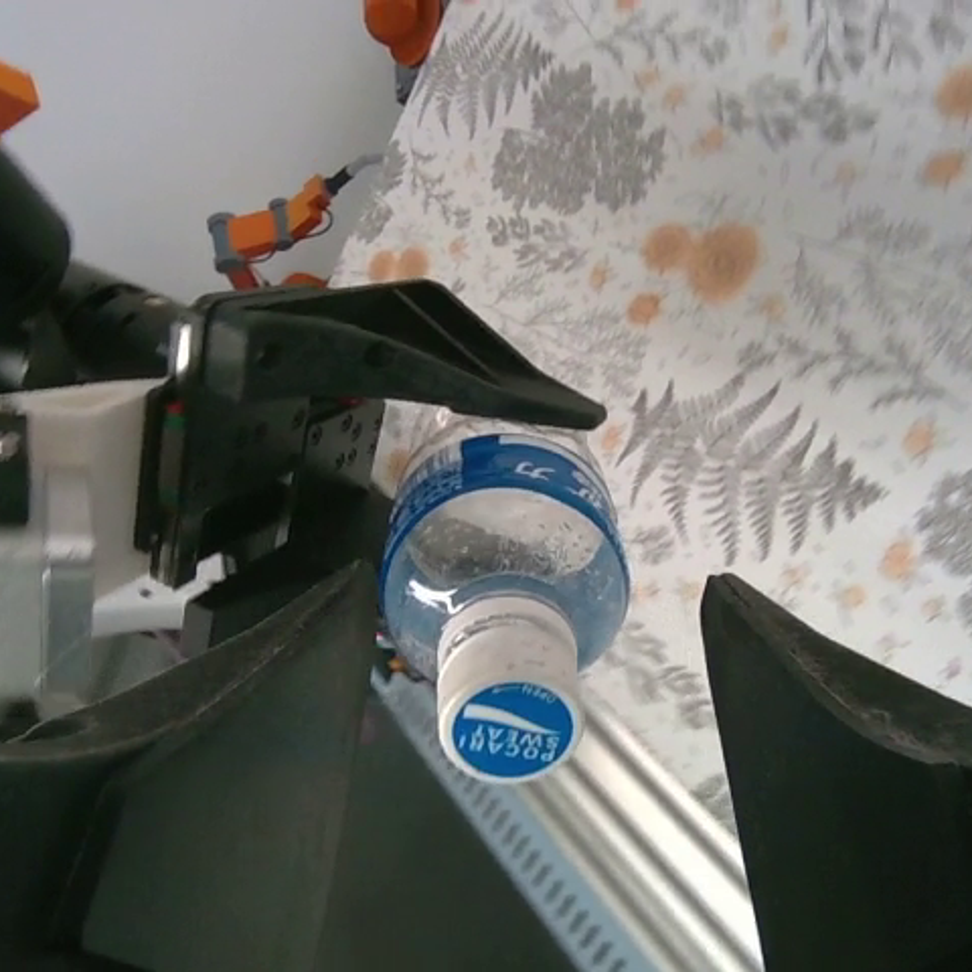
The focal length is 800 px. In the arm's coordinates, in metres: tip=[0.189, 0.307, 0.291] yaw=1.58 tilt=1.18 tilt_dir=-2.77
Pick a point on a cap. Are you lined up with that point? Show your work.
Cap: at (507, 707)
Where the gripper would land if lowered vertically: (952, 611)
Offset right in the picture ≈ -0.011 m
Offset up in the picture ≈ -0.024 m
Picture right, in the arm's axes = (cos(yaw), sin(yaw)) = (cos(1.58), sin(1.58)) = (-0.009, 1.000)
Picture up, in the arm's axes = (-sin(yaw), cos(yaw)) = (-1.000, -0.009)
Move = offset right · picture right + offset up · picture up = -0.011 · (-0.009, 1.000) + (-0.024) · (-1.000, -0.009) = (0.024, -0.011) m
Goal = tip + move = (0.189, 0.307) + (0.024, -0.011) = (0.213, 0.296) m
Distance to move = √(0.024² + (-0.011)²) = 0.026 m
Lined up (within 0.02 m)? 0.026 ≥ 0.02, so no
